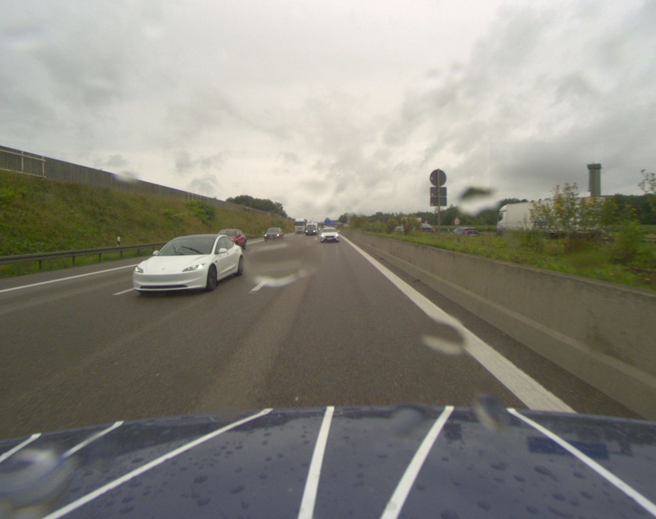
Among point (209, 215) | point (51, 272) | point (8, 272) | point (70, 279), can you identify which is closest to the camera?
point (70, 279)

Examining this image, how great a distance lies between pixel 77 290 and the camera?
35.3 ft

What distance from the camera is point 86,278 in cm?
1343

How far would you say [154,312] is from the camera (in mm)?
7489

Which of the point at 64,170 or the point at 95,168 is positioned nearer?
the point at 64,170

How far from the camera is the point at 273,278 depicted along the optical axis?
12.0 meters

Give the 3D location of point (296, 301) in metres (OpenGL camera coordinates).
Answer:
(-0.70, -0.93, -8.10)

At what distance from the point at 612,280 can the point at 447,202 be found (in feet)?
36.1

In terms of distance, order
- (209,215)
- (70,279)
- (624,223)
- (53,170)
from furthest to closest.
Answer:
(209,215) > (53,170) > (70,279) > (624,223)

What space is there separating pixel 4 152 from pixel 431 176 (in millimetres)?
31682

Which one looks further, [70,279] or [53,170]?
[53,170]

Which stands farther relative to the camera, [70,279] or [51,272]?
[51,272]

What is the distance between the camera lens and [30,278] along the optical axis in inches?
549

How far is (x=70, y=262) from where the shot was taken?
1870 cm

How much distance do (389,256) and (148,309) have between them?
385 inches

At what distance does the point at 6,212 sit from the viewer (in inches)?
823

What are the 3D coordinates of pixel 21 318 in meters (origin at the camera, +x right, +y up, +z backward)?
(-6.28, -1.17, -7.43)

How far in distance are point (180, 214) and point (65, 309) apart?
40.0m

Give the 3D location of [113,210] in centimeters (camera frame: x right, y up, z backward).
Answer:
(-1999, 466, -3285)

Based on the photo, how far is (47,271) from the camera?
52.5 feet

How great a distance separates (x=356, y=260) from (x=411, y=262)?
6.19m

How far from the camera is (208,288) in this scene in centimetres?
878

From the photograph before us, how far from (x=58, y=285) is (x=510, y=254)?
13.9 m
